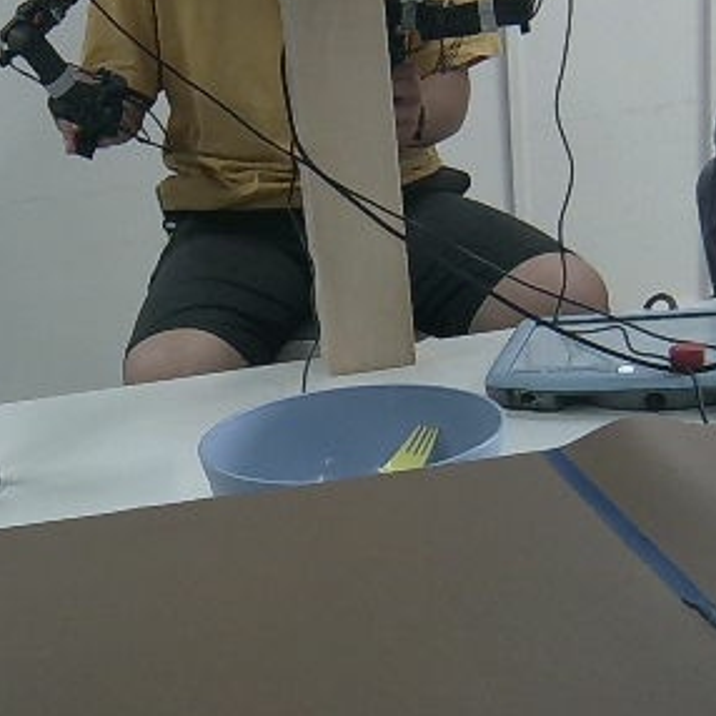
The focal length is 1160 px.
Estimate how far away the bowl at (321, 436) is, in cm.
75.0
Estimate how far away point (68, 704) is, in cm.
45.9
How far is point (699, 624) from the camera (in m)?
0.449
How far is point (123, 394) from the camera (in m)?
1.278
